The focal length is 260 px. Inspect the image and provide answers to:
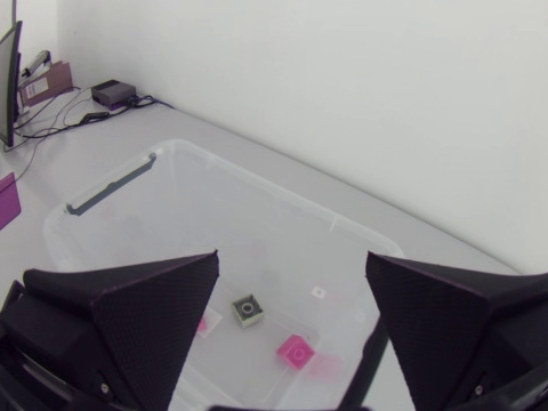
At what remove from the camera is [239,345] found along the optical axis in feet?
0.938

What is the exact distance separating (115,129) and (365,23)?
0.706 metres

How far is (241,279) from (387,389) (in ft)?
0.797

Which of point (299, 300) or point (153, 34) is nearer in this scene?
point (299, 300)

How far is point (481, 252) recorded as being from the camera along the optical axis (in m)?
0.415

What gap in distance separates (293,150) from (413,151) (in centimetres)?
27.2

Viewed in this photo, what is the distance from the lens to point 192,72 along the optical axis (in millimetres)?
645

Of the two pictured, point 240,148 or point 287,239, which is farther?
point 240,148

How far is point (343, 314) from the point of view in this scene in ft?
0.839

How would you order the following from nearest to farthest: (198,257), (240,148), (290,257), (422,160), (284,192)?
(198,257)
(284,192)
(290,257)
(422,160)
(240,148)

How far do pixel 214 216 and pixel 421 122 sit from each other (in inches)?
14.95

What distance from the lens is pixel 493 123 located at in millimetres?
306

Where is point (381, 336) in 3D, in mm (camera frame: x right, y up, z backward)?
(64, -81, -134)

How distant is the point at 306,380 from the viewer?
0.257m

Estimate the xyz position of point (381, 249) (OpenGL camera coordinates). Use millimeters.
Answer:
(88, -37, -199)

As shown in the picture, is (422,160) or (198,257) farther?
(422,160)

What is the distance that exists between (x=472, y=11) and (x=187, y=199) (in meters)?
0.511

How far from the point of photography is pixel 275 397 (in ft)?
0.782

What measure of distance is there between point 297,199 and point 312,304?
0.129m

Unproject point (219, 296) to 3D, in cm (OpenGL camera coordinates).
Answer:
(-7.5, -12.3, -33.4)

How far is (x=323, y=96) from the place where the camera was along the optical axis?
18.84 inches

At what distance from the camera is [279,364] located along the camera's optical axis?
10.64 inches

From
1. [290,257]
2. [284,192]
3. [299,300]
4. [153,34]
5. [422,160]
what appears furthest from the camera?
[153,34]
